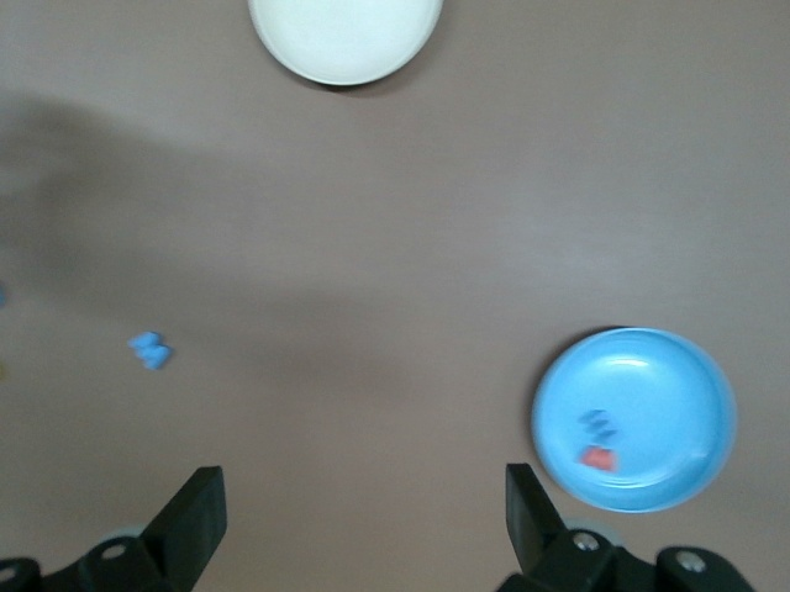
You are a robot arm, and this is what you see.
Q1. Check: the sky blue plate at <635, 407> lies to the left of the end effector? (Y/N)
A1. N

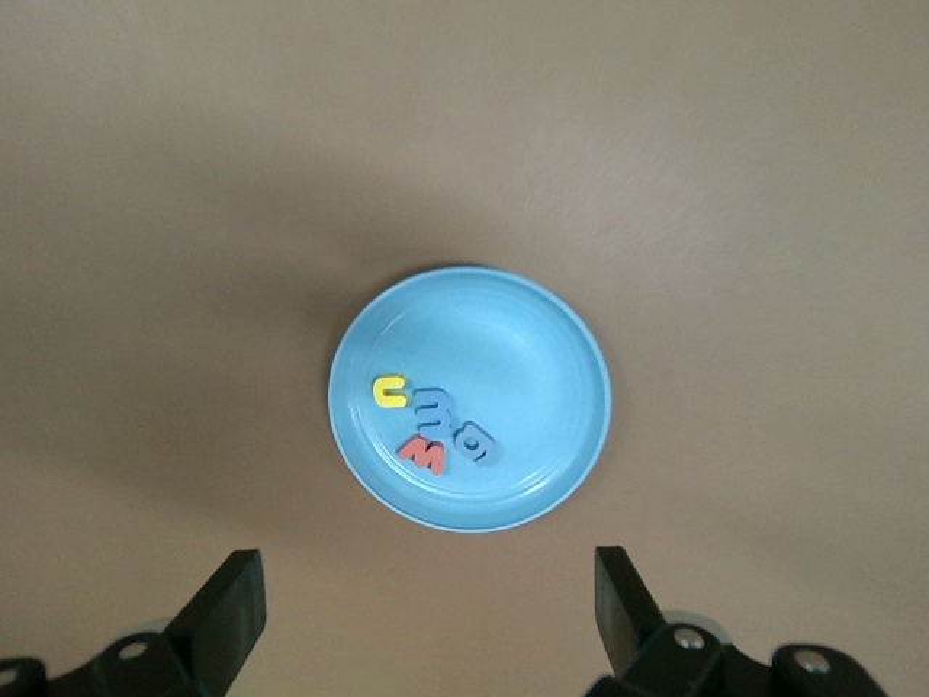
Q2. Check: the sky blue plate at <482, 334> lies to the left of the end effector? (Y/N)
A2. N

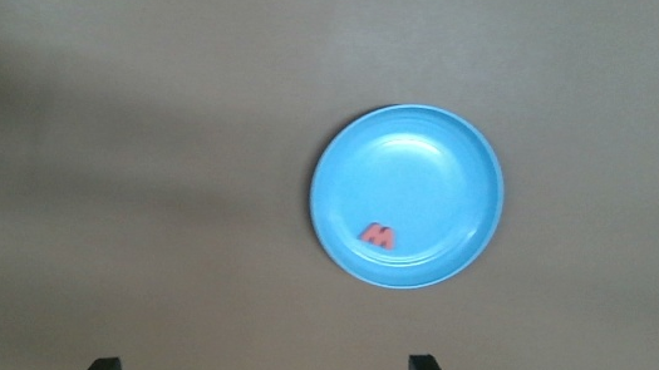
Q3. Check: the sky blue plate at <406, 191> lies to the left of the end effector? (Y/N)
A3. N

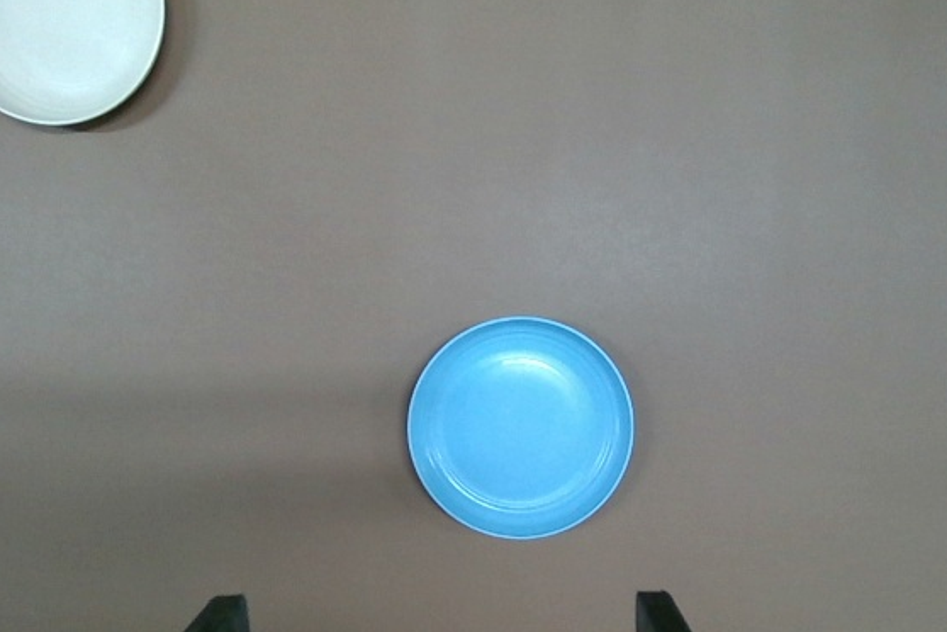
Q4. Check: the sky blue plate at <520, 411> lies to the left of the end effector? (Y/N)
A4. N

